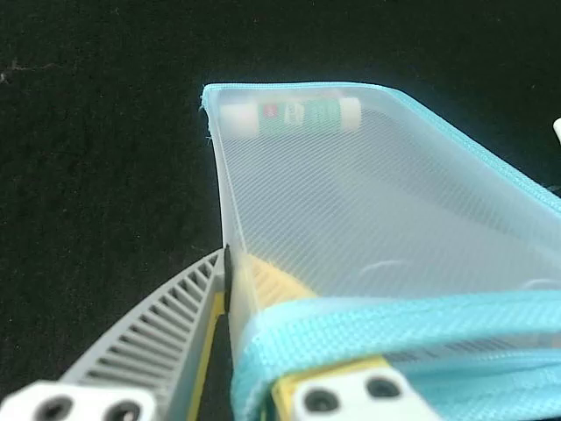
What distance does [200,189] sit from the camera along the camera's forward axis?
0.26 metres

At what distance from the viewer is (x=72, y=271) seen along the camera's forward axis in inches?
9.24

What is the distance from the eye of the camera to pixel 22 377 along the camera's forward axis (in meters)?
0.21

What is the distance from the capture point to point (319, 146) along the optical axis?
25.5cm

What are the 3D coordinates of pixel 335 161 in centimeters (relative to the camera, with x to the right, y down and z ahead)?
(4.0, -2.7, 24.9)

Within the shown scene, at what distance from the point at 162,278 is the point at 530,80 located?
0.29 metres

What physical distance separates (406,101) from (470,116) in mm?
46

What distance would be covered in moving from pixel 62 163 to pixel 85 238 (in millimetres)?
54

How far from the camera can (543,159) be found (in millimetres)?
271

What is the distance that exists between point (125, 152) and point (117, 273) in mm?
80

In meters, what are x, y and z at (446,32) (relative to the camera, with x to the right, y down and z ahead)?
(0.134, -0.132, 0.305)

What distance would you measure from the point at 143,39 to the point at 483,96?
24.9cm

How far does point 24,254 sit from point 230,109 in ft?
0.51

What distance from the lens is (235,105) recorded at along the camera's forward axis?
267 millimetres

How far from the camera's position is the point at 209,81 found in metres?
0.28

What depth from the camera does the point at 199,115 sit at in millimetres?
274

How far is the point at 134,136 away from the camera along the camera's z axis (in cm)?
26.6

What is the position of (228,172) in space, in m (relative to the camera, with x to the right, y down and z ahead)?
(-0.026, -0.020, 0.244)
